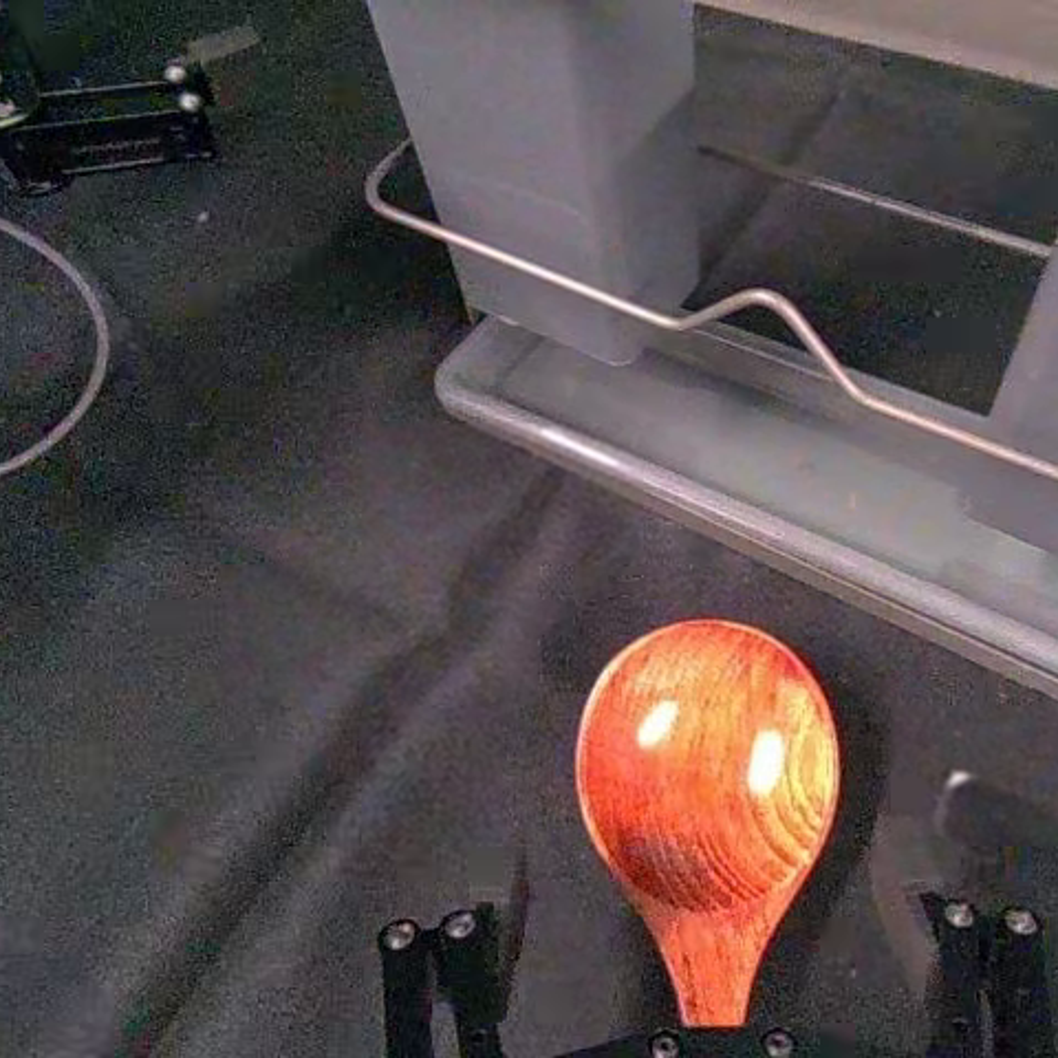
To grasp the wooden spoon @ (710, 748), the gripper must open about 5.6 centimetres.
